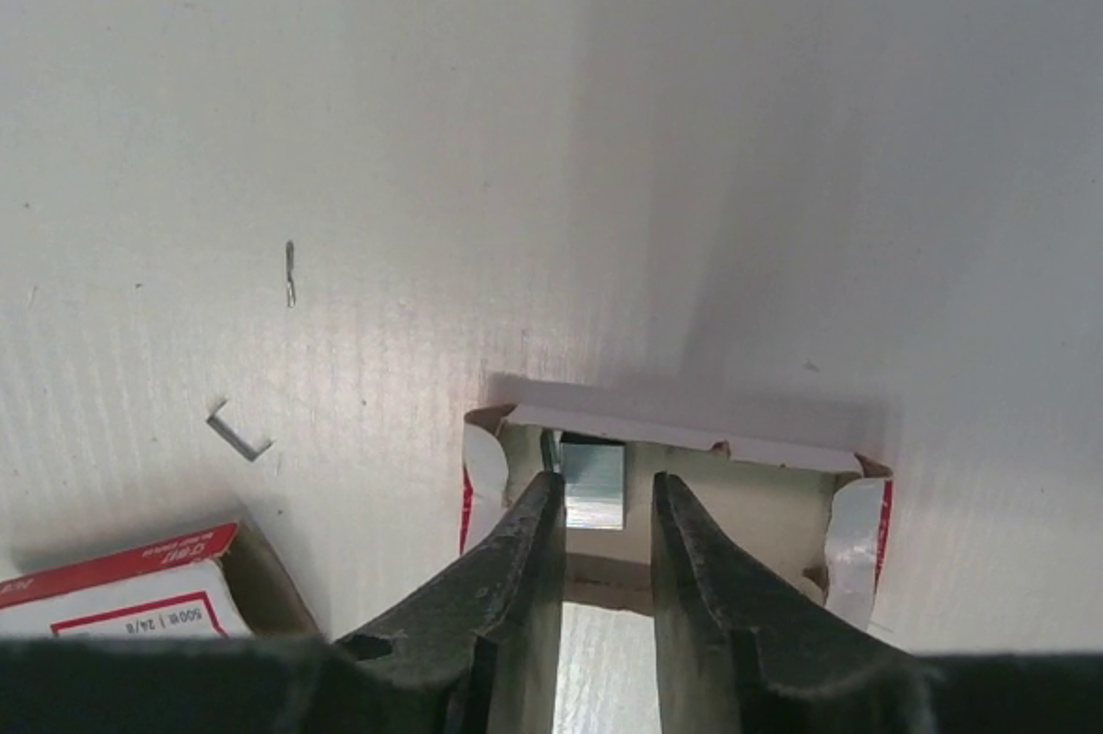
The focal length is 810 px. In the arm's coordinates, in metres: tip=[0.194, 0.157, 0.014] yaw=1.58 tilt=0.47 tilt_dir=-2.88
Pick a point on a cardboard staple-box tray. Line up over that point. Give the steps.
Cardboard staple-box tray: pixel (199, 585)
Where the gripper would land: (607, 483)
Gap right in the image ≈ -0.083 m
Gap up in the image ≈ -0.026 m
Image right, in the arm's axes = (cos(yaw), sin(yaw)) = (cos(1.58), sin(1.58)) = (-0.009, 1.000)
Image up, in the arm's axes = (-sin(yaw), cos(yaw)) = (-1.000, -0.009)
Move = gap right × image right + gap up × image up = -0.083 × (-0.009, 1.000) + (-0.026) × (-1.000, -0.009) = (0.027, -0.083) m
Target = tip + move = (0.194, 0.157) + (0.027, -0.083) = (0.221, 0.074) m
Length of the move = √(0.027² + (-0.083)²) = 0.087 m
Lined up to begin with (within 0.02 m)? 0.087 ≥ 0.02, so no
